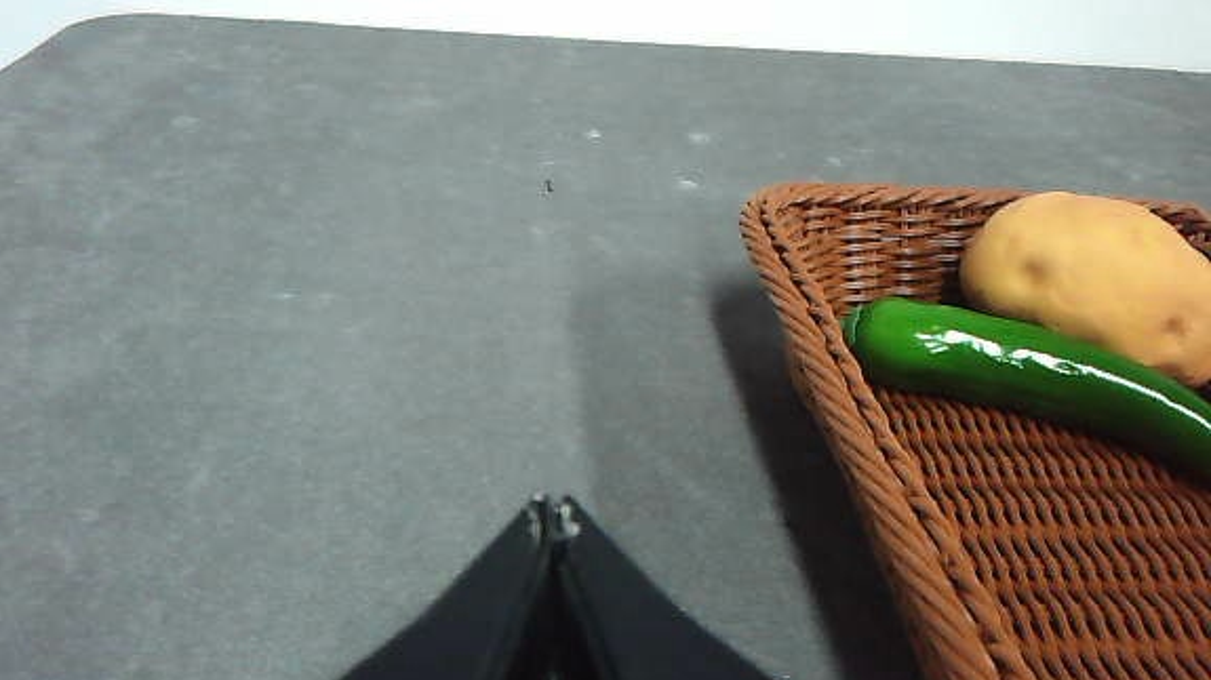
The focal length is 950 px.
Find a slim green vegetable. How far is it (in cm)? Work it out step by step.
Location: (912, 346)
Edges: (1023, 410), (1047, 330)
Apparent size = sqrt((1047 - 1023)**2 + (410 - 330)**2) = 84 px
True size ~ 2.9 cm
Distance from the camera = focal length * true size / apparent size = 950 * 2.9 / 84 = 32.8 cm
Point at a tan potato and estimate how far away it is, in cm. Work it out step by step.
Location: (1096, 270)
Edges: (1079, 338), (1128, 203)
Apparent size = sqrt((1128 - 1079)**2 + (338 - 203)**2) = 144 px
True size ~ 5.3 cm
Distance from the camera = focal length * true size / apparent size = 950 * 5.3 / 144 = 35.0 cm
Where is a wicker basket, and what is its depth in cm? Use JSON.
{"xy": [1045, 554], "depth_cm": 28.2}
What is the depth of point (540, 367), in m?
0.367
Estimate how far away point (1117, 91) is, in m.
0.706
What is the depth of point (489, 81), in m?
0.642
